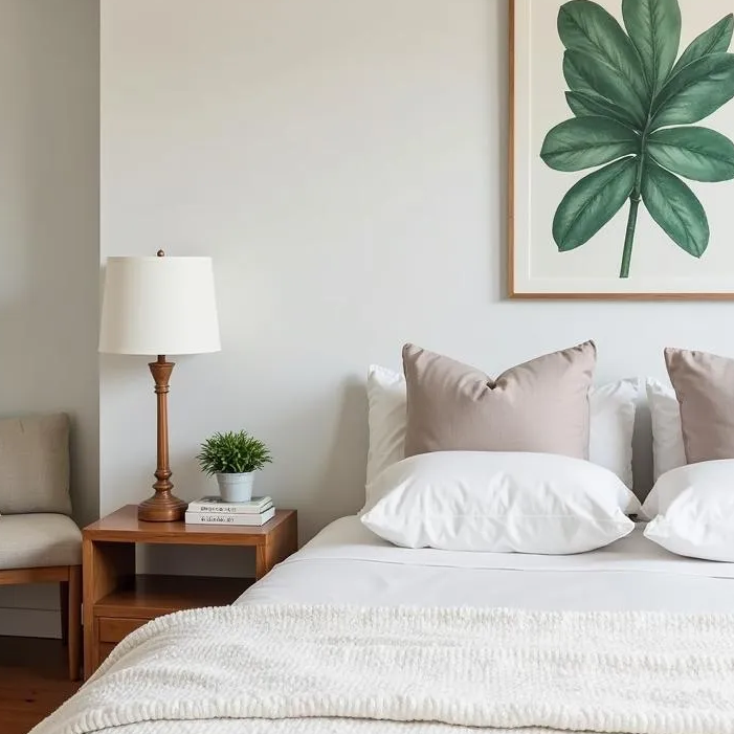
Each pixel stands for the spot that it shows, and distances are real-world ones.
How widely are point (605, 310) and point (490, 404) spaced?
1.78 ft

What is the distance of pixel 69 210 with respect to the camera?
13.7 feet

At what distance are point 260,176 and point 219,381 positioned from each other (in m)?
0.63

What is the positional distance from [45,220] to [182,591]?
1.39 meters

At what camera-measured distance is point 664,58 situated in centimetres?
343

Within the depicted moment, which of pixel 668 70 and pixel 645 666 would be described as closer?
pixel 645 666

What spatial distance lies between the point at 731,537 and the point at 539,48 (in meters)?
1.50

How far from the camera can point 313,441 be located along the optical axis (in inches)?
146

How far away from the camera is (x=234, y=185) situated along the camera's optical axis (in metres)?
3.69

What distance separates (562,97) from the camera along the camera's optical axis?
3496 mm

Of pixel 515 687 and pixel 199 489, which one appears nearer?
pixel 515 687

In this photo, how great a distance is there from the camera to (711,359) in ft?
10.4

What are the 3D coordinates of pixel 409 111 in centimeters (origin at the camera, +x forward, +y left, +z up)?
(358, -12, 74)

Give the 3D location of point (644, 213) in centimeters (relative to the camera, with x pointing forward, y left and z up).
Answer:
(347, -77, 43)

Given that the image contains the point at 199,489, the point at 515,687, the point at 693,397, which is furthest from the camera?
the point at 199,489

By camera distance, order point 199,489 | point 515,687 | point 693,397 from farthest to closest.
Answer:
point 199,489
point 693,397
point 515,687

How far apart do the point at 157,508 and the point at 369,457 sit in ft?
2.04

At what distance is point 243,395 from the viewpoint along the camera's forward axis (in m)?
3.75

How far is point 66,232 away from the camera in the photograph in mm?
4174

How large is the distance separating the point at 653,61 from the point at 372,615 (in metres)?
1.93

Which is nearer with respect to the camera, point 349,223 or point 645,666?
point 645,666

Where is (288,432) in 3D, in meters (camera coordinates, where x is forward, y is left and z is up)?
(3.73, 0.24, -0.20)

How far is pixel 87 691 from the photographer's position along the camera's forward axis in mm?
2003
